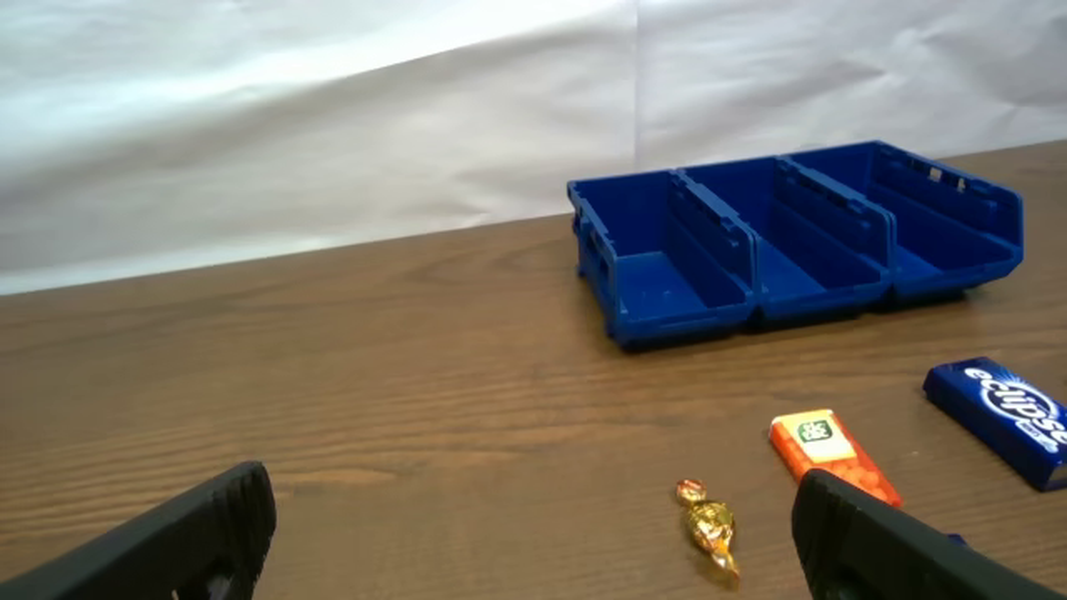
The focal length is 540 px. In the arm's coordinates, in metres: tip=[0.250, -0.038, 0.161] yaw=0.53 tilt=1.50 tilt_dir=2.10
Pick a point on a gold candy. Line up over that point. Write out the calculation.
Gold candy: pixel (709, 517)
Going straight down, the gripper lands: below the picture
Error right in the picture ~ 0.072 m
Error up in the picture ~ 0.112 m
Picture right, in the arm's axes = (cos(yaw), sin(yaw)) = (cos(0.53), sin(0.53)) = (0.863, 0.506)
Picture up, in the arm's axes = (-sin(yaw), cos(yaw)) = (-0.506, 0.863)
Move = error right * picture right + error up * picture up = 0.072 * (0.863, 0.506) + 0.112 * (-0.506, 0.863) = (0.005, 0.133) m
Goal = tip + move = (0.250, -0.038) + (0.005, 0.133) = (0.255, 0.095) m
Distance to move = sqrt(0.005**2 + 0.133**2) = 0.133 m
Lined up before the move (within 0.02 m)? 0.133 >= 0.02, so no
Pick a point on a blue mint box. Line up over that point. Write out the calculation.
Blue mint box: pixel (1006, 410)
Going straight down, the gripper lands: below the picture
Error right in the picture ~ 0.238 m
Error up in the picture ~ 0.164 m
Picture right, in the arm's axes = (cos(yaw), sin(yaw)) = (cos(0.53), sin(0.53)) = (0.863, 0.506)
Picture up, in the arm's axes = (-sin(yaw), cos(yaw)) = (-0.506, 0.863)
Move = error right * picture right + error up * picture up = 0.238 * (0.863, 0.506) + 0.164 * (-0.506, 0.863) = (0.122, 0.262) m
Goal = tip + move = (0.250, -0.038) + (0.122, 0.262) = (0.372, 0.224) m
Distance to move = sqrt(0.122**2 + 0.262**2) = 0.289 m
Lined up before the move (within 0.02 m)? 0.289 >= 0.02, so no
